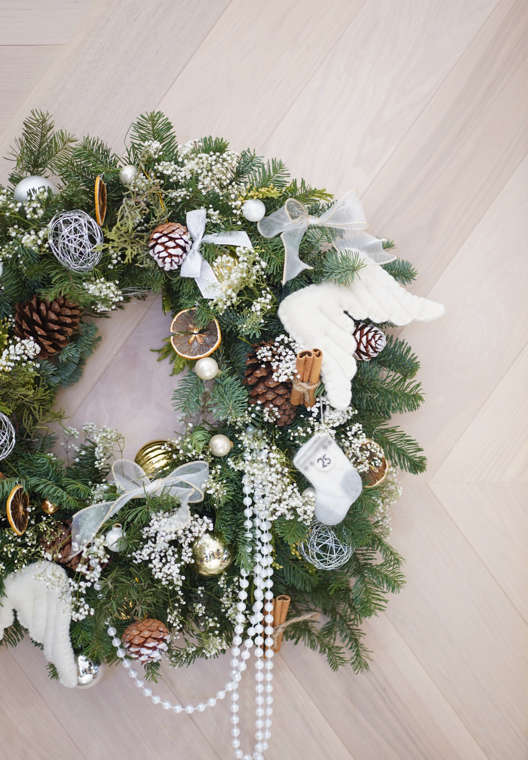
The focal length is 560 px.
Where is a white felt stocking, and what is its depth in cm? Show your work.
Pixel: (329, 477)
Edge pixels: (314, 435), (342, 518)
Apparent size = √((342 − 314)² + (518 − 435)²) = 88 px
Real size ≈ 8.9 cm
Distance from the camera = focal length × real size ÷ apparent size = 560 × 8.9 ÷ 88 = 56.6 cm
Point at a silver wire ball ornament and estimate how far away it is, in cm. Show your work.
Pixel: (75, 240)
Edge pixels: (62, 211), (88, 270)
Apparent size = √((88 − 62)² + (270 − 211)²) = 64 px
Real size ≈ 6.2 cm
Distance from the camera = focal length × real size ÷ apparent size = 560 × 6.2 ÷ 64 = 54.2 cm
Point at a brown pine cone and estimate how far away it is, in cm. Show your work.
Pixel: (268, 386)
Edge pixels: (252, 346), (287, 424)
Apparent size = √((287 − 252)² + (424 − 346)²) = 85 px
Real size ≈ 8.7 cm
Distance from the camera = focal length × real size ÷ apparent size = 560 × 8.7 ÷ 85 = 57.3 cm
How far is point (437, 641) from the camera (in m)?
0.673
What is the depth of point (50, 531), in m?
0.576
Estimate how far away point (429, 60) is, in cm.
64.8
